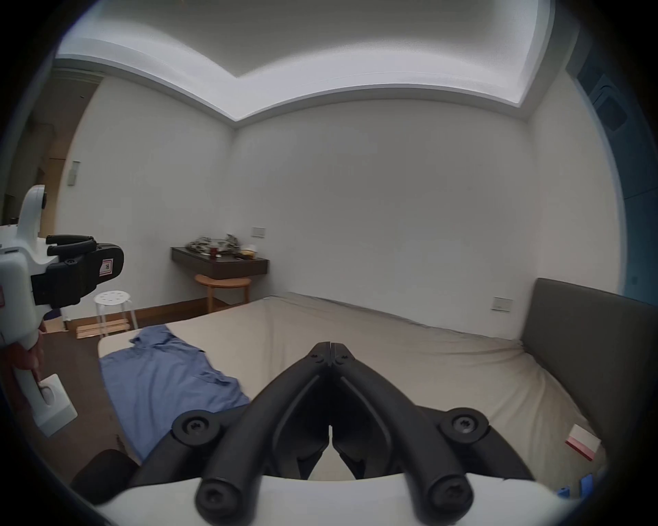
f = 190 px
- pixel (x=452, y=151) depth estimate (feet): 4
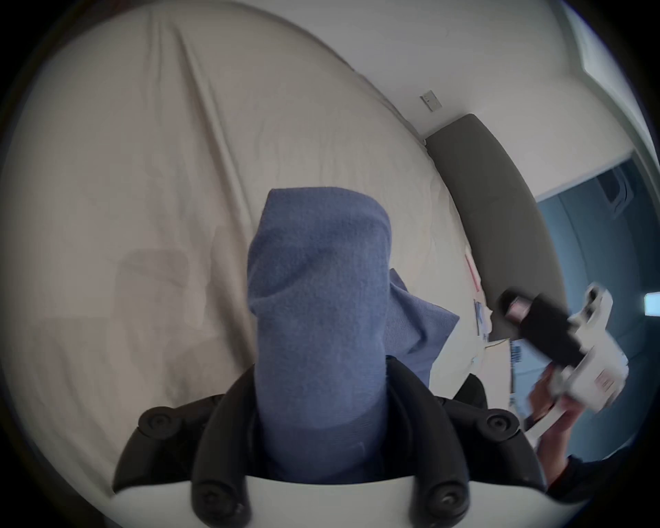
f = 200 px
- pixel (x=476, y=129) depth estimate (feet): 3
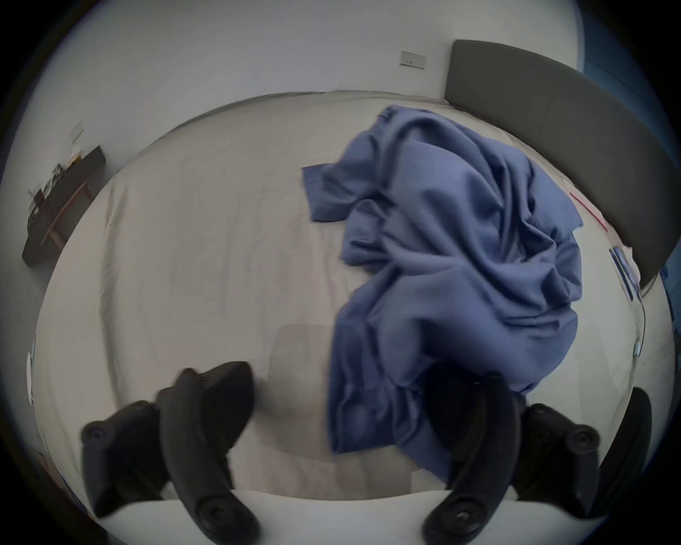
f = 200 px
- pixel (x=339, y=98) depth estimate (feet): 2
